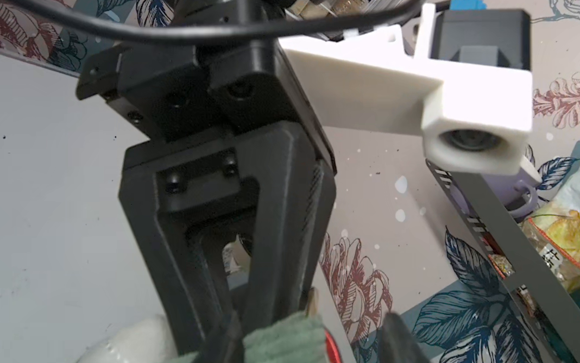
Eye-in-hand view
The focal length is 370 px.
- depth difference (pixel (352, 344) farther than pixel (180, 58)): 70 cm
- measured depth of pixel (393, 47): 12 cm
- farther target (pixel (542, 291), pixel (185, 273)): pixel (542, 291)
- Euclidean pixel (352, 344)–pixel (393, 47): 79 cm
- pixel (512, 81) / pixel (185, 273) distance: 12 cm
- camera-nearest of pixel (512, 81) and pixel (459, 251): pixel (512, 81)
